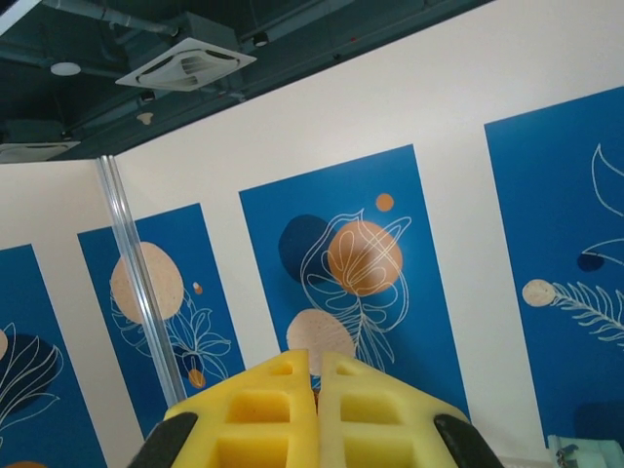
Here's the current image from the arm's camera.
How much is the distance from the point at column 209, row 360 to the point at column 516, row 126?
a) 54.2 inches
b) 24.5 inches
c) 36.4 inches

c

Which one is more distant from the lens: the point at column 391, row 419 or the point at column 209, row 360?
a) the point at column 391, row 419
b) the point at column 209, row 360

b

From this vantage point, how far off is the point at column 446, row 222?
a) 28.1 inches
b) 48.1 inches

a

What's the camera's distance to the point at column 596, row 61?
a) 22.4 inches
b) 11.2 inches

a

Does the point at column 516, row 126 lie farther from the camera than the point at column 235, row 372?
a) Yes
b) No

b

